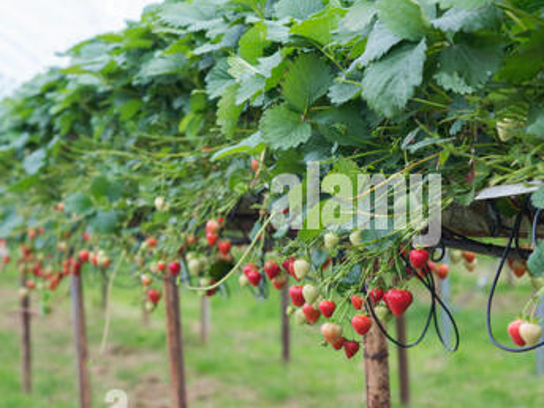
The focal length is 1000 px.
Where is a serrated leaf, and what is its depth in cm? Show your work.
Pixel: (394, 78)
Endpoints: (372, 108), (424, 41)
Size in the image = √((424 - 372)² + (108 - 41)²) = 85 px
Real size ≈ 9.8 cm
Distance from the camera = focal length × real size / size in the image = 1000 × 9.8 / 85 = 115.3 cm
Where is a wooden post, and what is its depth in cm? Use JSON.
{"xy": [176, 361], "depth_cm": 304.0}
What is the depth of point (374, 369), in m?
2.039
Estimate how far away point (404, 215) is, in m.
1.328
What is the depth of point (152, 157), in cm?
234.1
